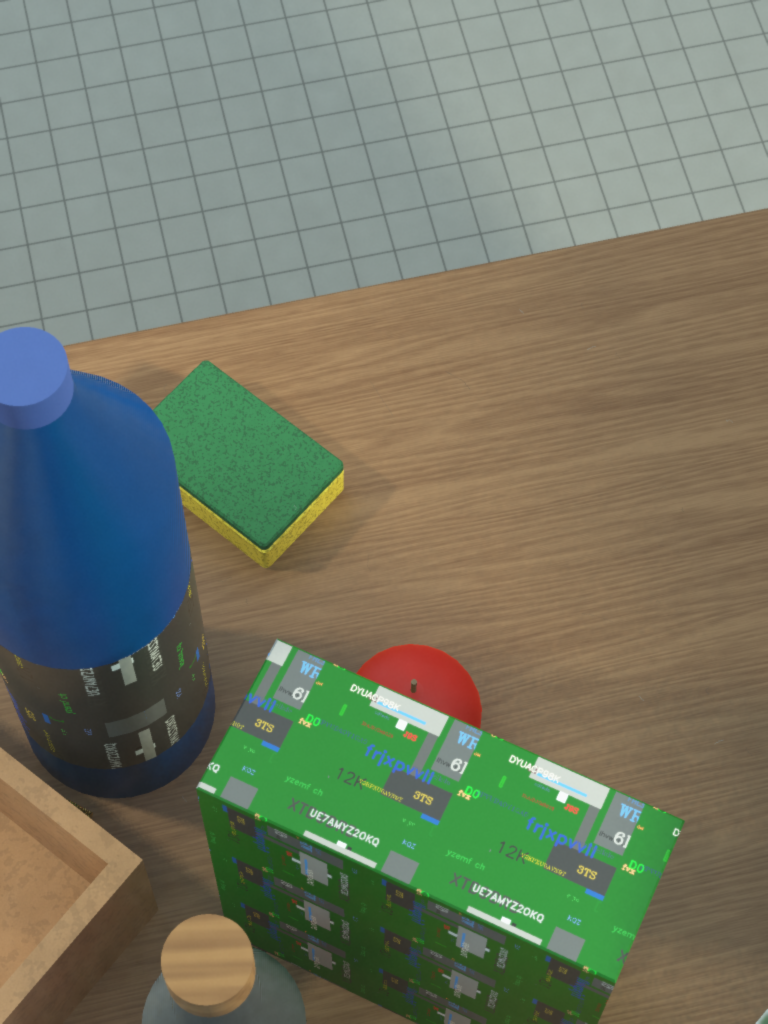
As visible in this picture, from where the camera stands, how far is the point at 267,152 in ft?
6.221

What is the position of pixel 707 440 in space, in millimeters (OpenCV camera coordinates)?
(159, -35, 1034)

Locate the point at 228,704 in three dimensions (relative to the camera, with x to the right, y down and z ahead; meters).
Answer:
(-0.072, 0.089, 0.971)

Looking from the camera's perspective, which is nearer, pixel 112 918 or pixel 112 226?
pixel 112 918

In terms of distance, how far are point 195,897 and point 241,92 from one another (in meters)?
1.139

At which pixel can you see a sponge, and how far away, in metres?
[245,464], 0.996 metres

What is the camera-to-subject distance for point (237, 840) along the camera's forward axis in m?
0.783

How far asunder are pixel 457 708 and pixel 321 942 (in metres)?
0.121

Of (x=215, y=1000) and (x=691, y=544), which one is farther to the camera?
(x=691, y=544)

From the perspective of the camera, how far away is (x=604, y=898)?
73.1 centimetres

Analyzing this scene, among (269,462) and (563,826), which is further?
(269,462)

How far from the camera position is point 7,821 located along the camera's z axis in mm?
942

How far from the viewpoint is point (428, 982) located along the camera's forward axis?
83.5cm

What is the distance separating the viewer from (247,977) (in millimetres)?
683

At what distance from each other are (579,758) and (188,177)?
104.4cm

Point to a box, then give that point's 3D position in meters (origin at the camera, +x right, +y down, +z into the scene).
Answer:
(423,853), at (0.014, 0.119, 0.737)

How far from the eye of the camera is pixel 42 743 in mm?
911

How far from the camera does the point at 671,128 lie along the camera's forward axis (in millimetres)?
1912

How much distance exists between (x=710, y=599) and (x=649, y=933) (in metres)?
0.165
